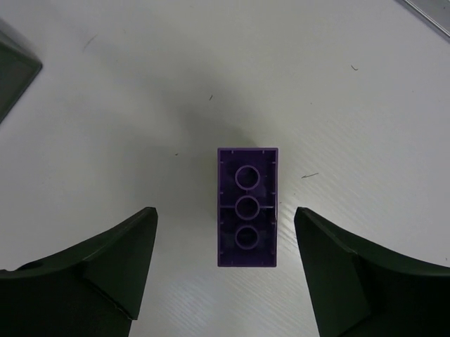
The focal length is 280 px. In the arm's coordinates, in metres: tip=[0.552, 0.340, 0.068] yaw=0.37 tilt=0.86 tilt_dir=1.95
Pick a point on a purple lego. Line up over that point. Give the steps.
Purple lego: pixel (247, 208)
Where the gripper would land: (224, 212)
Gap right in the picture ~ 0.012 m
Gap up in the picture ~ 0.003 m
Picture right, in the arm's axes = (cos(yaw), sin(yaw)) = (cos(0.37), sin(0.37)) = (0.932, 0.362)
Picture up, in the arm's axes = (-sin(yaw), cos(yaw)) = (-0.362, 0.932)
Move = gap right * picture right + gap up * picture up = 0.012 * (0.932, 0.362) + 0.003 * (-0.362, 0.932) = (0.010, 0.007) m
New position = tip + move = (0.552, 0.340) + (0.010, 0.007) = (0.562, 0.347) m
Length of the move = sqrt(0.010**2 + 0.007**2) = 0.012 m
Lined up before moving (within 0.02 m)? 0.012 < 0.02, so yes
